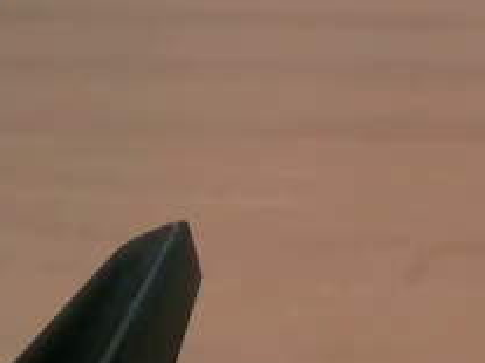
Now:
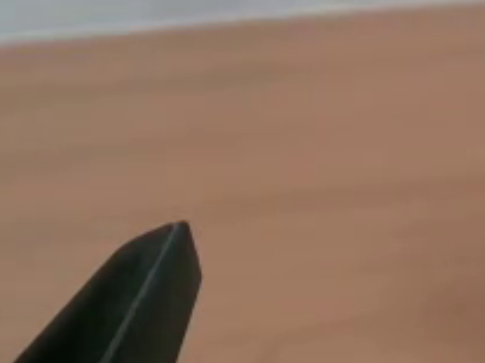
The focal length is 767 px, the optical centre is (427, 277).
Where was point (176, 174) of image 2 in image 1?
[357, 93]
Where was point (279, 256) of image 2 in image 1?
[449, 175]
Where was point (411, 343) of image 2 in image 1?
out of view
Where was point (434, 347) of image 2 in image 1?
out of view
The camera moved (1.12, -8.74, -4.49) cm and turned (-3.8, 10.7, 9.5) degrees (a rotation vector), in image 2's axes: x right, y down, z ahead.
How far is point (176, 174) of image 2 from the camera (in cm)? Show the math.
In image 1: (357, 93)
Lens distortion: small
Corrected for the turn = (357, 93) rotated by (3.8, -10.7, -9.5) degrees = (170, 57)
Disparity in y = 57 - 174 = -117 px
Pixels from centre = 57 - 277 = -220 px
Depth = (focal length * move down - pixels from centre * move ahead) / disparity = (767 * (-8.74) - (-220) * (-4.49)) / (-117) = (-6703.58 - 987.8) / (-117) = -7691.38 / (-117) = 65.7 cm
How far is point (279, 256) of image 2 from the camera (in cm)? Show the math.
In image 1: (449, 175)
Lens distortion: small
Corrected for the turn = (449, 175) rotated by (3.8, -10.7, -9.5) degrees = (283, 131)
Disparity in y = 131 - 256 = -125 px
Pixels from centre = 131 - 277 = -146 px
Depth = (focal length * move down - pixels from centre * move ahead) / disparity = (767 * (-8.74) - (-146) * (-4.49)) / (-125) = (-6703.58 - 655.54) / (-125) = -7359.12 / (-125) = 58.9 cm
